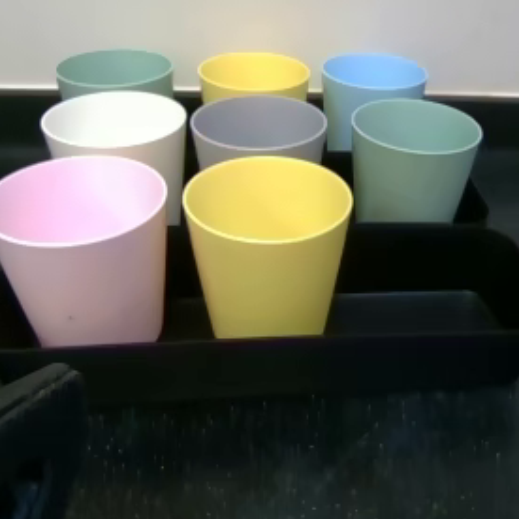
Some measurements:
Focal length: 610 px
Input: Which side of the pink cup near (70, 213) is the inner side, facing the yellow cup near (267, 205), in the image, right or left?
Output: right
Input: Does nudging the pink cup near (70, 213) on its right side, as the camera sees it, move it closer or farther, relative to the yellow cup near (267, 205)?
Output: farther
